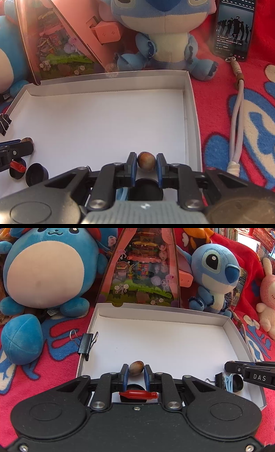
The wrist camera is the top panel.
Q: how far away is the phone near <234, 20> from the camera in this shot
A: 240 millimetres.
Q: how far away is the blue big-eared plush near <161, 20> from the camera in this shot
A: 191 millimetres.
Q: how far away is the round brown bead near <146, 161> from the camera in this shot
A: 141 millimetres.
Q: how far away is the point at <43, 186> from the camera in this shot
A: 63 millimetres.
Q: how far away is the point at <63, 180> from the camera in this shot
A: 75 millimetres.
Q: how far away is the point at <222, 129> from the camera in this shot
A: 185 millimetres.
